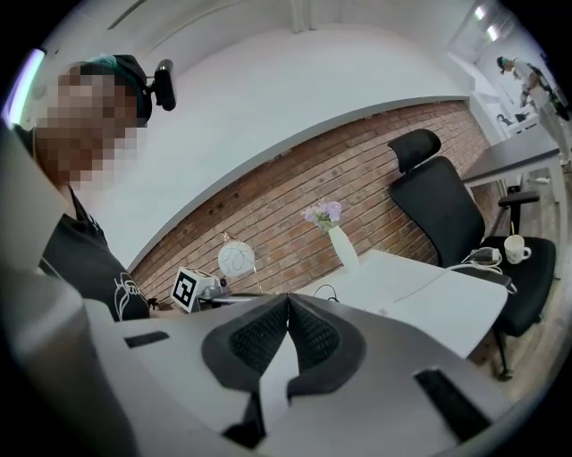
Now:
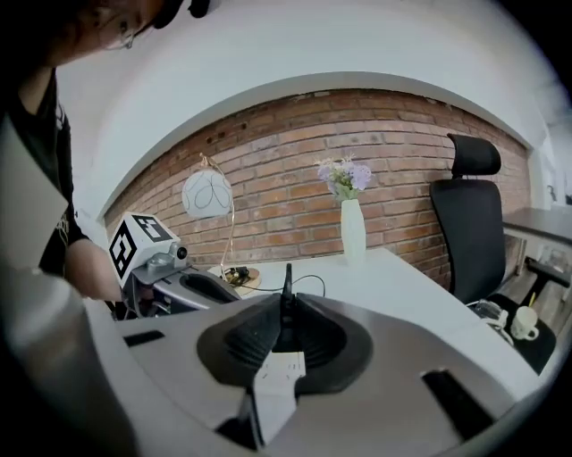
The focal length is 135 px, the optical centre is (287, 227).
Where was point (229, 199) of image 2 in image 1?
[253, 257]
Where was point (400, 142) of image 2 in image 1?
[355, 166]
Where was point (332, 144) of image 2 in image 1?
[306, 189]
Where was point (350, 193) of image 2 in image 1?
[331, 223]
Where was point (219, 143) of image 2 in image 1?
[220, 212]
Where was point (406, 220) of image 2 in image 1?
[381, 221]
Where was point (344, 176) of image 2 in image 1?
[323, 215]
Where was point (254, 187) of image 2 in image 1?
[260, 240]
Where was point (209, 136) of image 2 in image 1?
[209, 208]
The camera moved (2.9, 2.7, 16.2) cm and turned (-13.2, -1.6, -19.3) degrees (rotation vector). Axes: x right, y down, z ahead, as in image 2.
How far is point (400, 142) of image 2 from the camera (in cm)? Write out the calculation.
In image 1: (355, 166)
Lens distortion: too large to triangulate
Depth ≈ 41.9 cm
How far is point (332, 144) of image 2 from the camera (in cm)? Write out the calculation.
In image 1: (306, 189)
Lens distortion: too large to triangulate
Depth ≈ 47.6 cm
